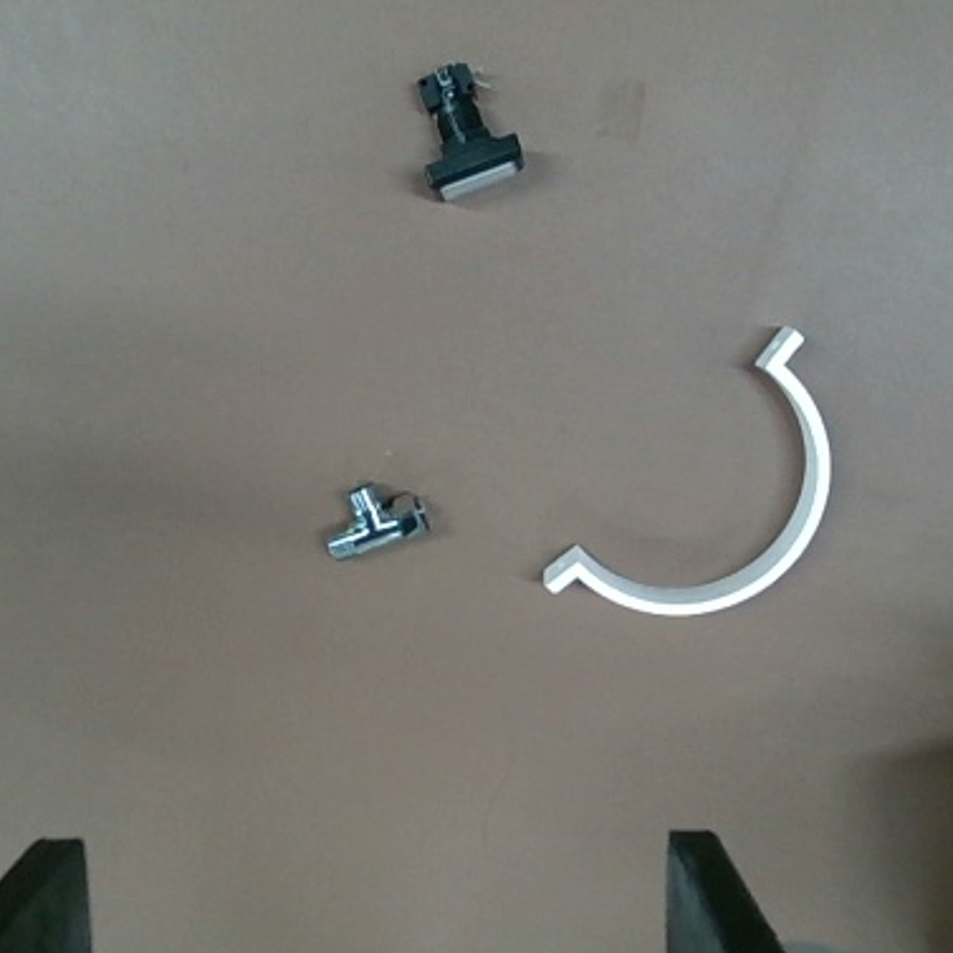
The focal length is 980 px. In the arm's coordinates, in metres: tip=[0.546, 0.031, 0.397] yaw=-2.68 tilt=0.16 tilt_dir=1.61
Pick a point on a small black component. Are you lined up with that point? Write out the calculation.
Small black component: pixel (479, 160)
Spot straight below the gripper: (475, 427)
Error right in the image ~ 0.004 m
Error up in the image ~ 0.143 m
Image right, in the arm's axes = (cos(yaw), sin(yaw)) = (cos(-2.68), sin(-2.68)) = (-0.895, -0.445)
Image up, in the arm's axes = (-sin(yaw), cos(yaw)) = (0.445, -0.895)
Move = error right * image right + error up * image up = 0.004 * (-0.895, -0.445) + 0.143 * (0.445, -0.895) = (0.060, -0.130) m
Target = tip + move = (0.546, 0.031) + (0.060, -0.130) = (0.606, -0.099) m
Distance to move = sqrt(0.060**2 + (-0.130)**2) = 0.143 m
Lined up (within 0.02 m)? 0.143 >= 0.02, so no
